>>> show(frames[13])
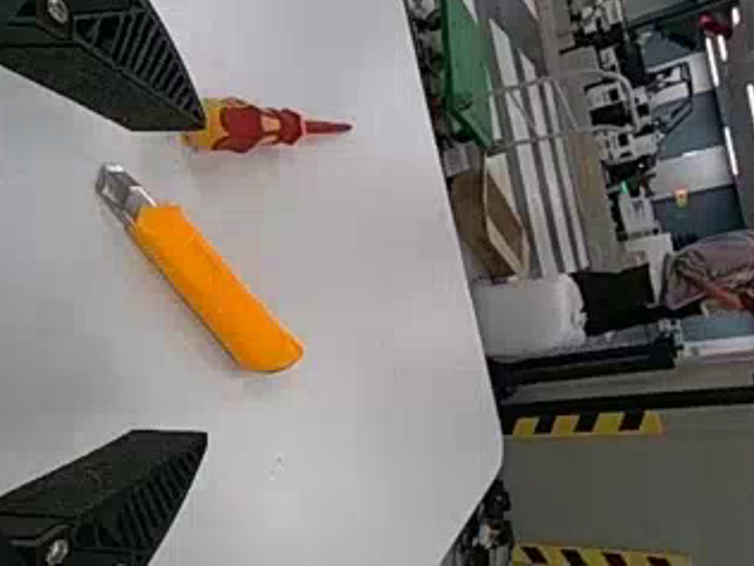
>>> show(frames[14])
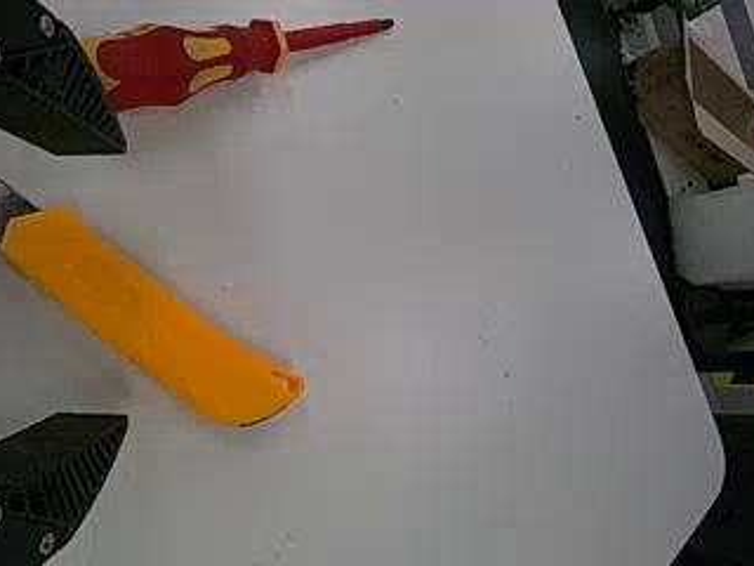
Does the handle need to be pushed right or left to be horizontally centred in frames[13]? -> right
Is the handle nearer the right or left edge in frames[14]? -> left
